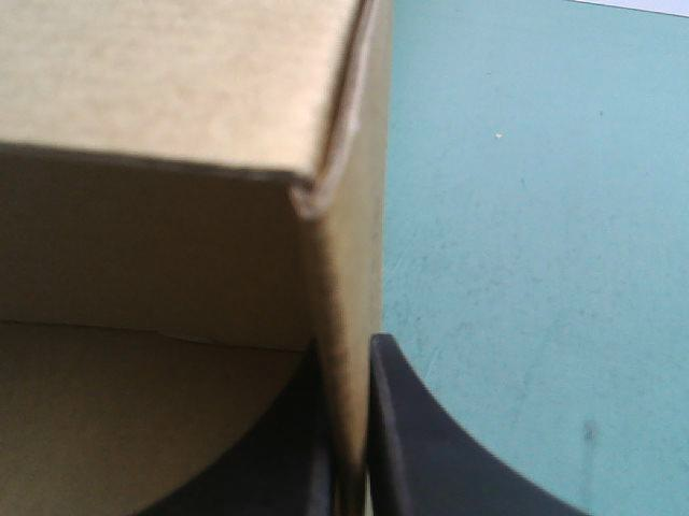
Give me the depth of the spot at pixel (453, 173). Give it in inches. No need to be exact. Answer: Maybe 13 in.
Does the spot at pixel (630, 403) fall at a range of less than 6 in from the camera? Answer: nope
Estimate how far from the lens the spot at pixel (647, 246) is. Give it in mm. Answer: It's roughly 300 mm from the lens.
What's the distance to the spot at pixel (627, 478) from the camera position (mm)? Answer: About 226 mm.
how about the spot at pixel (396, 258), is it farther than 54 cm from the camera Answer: nope
